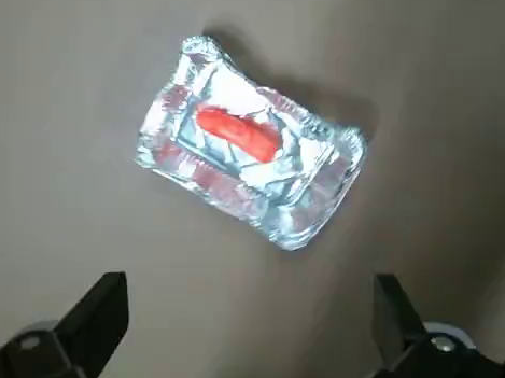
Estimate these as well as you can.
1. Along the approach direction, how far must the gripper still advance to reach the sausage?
30.2 cm
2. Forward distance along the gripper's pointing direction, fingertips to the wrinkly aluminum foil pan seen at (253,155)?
30.8 cm
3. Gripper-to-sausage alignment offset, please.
left: 3.7 cm, up: 2.7 cm
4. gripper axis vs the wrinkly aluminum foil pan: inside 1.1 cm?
no
